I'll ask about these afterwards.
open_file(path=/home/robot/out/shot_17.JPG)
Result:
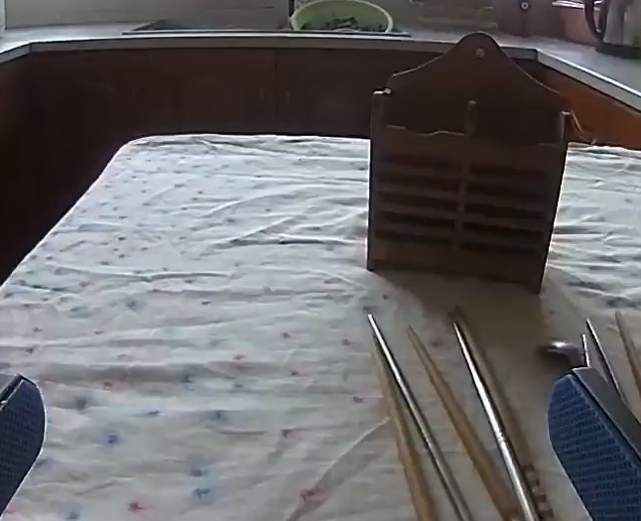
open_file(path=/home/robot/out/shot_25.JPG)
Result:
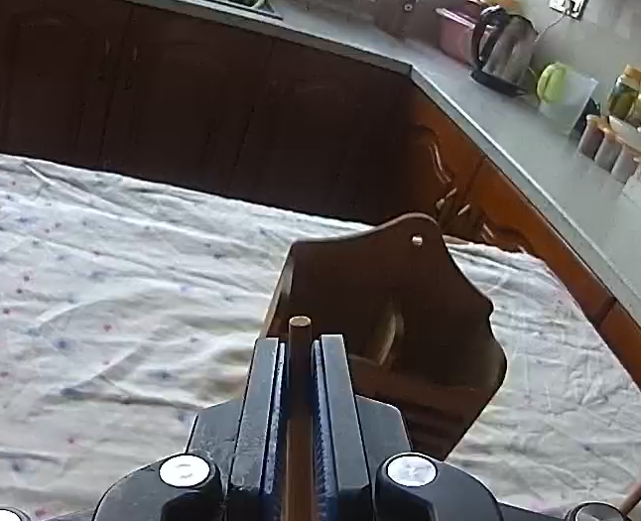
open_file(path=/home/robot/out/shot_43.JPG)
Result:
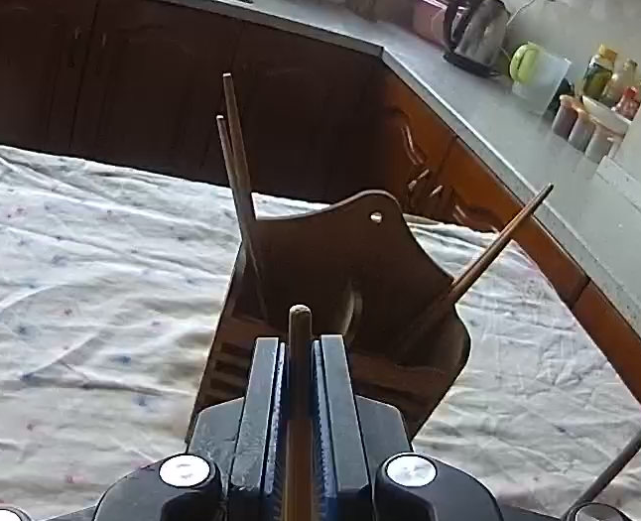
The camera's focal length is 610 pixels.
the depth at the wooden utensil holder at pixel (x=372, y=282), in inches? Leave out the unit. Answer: 15.5
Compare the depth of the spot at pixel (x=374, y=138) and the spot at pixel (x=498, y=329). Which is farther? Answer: spot at pixel (x=374, y=138)
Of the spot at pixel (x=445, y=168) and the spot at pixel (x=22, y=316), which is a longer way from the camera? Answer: spot at pixel (x=445, y=168)
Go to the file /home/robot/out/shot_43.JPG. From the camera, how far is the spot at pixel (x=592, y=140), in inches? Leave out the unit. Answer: 49.4
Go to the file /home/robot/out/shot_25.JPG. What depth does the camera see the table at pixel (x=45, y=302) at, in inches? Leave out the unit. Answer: 17.9
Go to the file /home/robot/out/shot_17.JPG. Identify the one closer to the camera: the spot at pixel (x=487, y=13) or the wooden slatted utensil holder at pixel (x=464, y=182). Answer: wooden slatted utensil holder at pixel (x=464, y=182)
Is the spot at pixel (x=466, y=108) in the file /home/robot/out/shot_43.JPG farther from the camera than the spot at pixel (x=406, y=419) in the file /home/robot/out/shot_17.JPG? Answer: yep
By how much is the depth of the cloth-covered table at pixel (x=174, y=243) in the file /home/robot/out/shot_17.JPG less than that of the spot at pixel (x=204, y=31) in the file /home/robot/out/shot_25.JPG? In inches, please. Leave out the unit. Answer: 32.8
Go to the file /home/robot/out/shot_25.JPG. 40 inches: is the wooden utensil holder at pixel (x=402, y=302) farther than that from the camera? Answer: nope
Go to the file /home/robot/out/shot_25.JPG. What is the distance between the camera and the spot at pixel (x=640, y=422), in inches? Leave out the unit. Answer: 23.3
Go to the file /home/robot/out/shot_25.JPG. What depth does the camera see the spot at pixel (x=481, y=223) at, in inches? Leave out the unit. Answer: 45.1
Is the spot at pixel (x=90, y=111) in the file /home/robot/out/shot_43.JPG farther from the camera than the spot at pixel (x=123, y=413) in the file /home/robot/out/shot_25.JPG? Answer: yep
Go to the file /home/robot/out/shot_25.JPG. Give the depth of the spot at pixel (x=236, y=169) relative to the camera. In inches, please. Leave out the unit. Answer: 61.7
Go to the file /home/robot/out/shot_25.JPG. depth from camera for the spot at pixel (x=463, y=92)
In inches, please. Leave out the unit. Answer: 56.0
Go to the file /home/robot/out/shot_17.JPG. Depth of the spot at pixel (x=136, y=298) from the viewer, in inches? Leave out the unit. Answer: 16.9
